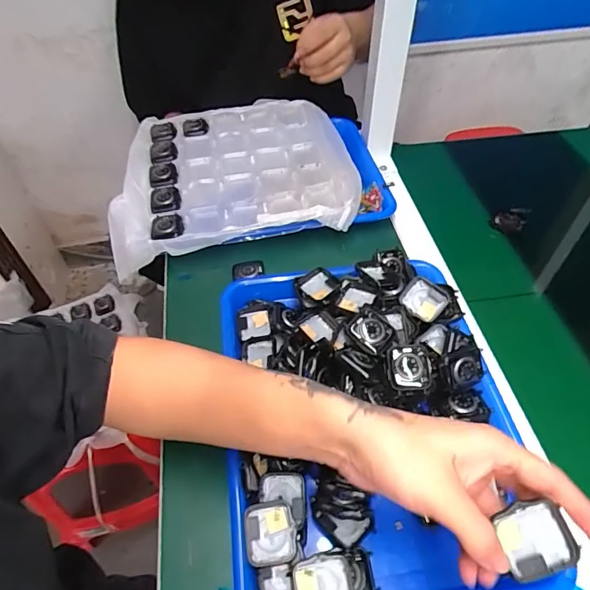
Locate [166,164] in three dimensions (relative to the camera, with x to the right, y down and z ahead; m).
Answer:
(-0.180, -0.184, 0.631)

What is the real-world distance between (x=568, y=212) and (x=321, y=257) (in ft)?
1.79

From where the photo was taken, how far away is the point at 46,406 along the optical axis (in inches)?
12.57

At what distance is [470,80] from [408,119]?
0.653ft

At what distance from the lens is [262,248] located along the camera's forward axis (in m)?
0.55

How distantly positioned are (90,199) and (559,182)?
1249 mm

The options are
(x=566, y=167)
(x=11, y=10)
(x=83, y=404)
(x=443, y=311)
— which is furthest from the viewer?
(x=11, y=10)

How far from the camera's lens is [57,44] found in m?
1.14

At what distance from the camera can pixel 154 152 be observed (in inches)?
25.20

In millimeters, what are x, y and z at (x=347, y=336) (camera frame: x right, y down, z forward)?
(50, 39, 421)

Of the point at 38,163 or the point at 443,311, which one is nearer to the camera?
the point at 443,311

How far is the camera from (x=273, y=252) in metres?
0.56

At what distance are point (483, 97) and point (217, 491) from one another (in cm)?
134.6

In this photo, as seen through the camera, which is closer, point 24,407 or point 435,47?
point 24,407

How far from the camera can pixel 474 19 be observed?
47.68 inches

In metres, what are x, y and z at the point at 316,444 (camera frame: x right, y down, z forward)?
(0.014, 0.098, 0.295)

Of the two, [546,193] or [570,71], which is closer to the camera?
[546,193]

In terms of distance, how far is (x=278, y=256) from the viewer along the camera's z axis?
55.8 centimetres

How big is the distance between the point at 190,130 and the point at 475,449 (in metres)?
0.60

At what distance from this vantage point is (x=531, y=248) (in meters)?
0.88

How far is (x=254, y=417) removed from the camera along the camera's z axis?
31.1cm

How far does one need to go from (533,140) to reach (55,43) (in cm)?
114.5

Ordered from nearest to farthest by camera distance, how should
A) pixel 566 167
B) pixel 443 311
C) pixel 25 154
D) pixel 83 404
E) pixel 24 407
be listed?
pixel 24 407 < pixel 83 404 < pixel 443 311 < pixel 566 167 < pixel 25 154
